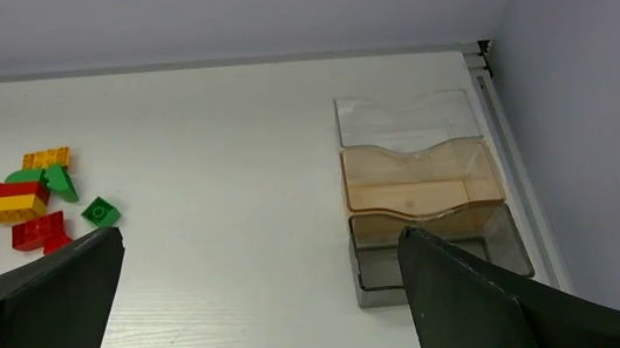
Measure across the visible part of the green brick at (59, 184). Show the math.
Actual size ≈ 4.9 cm
Edges: (50, 166), (68, 201)
Size in pixels = √((68 - 50)² + (201 - 166)²) = 39 px
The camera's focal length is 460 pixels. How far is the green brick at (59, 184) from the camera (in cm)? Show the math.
Distance from the camera = focal length · actual size / size in pixels = 460 · 4.9 / 39 = 57.8 cm
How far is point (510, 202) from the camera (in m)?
0.529
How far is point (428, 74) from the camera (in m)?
0.649
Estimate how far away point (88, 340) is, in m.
0.123
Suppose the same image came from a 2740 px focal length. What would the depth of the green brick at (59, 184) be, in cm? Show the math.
Distance from the camera = focal length · actual size / size in pixels = 2740 · 4.9 / 39 = 344.3 cm
